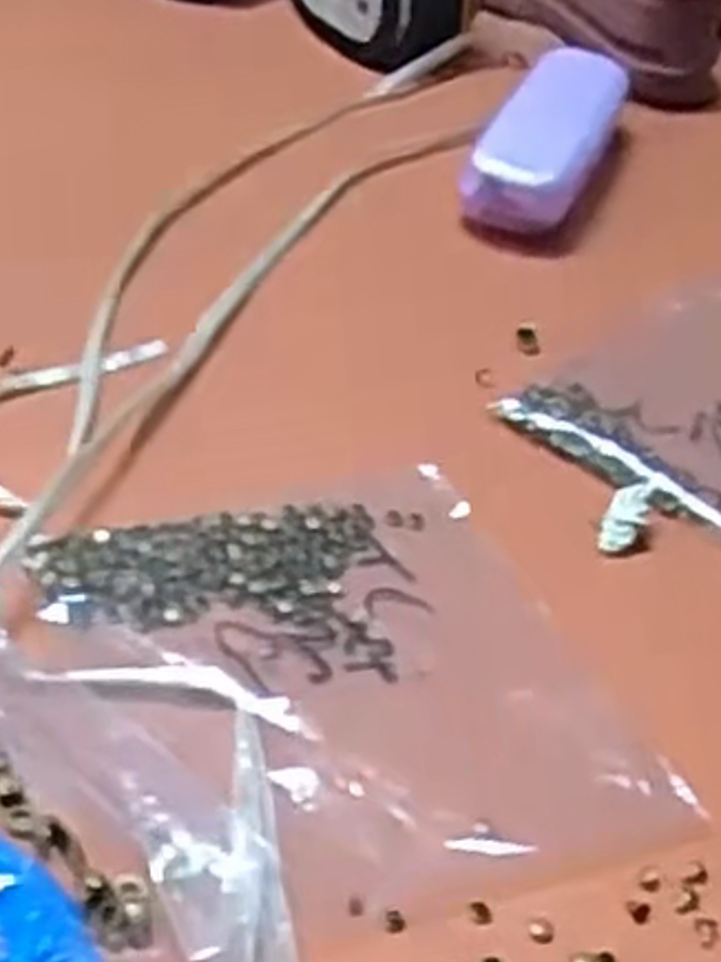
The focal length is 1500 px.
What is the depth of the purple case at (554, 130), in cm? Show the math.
Edges: (591, 51), (491, 229)
Actual span ≈ 8.7 cm
Span in the image = √((591 - 491)² + (229 - 51)²) = 204 px
Depth = focal length × actual span / span in the image = 1500 × 8.7 / 204 = 64.0 cm
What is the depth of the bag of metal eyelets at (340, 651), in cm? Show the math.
Edges: (24, 559), (700, 822)
Actual span ≈ 19.9 cm
Span in the image = √((700 - 24)² + (822 - 559)²) = 725 px
Depth = focal length × actual span / span in the image = 1500 × 19.9 / 725 = 41.2 cm
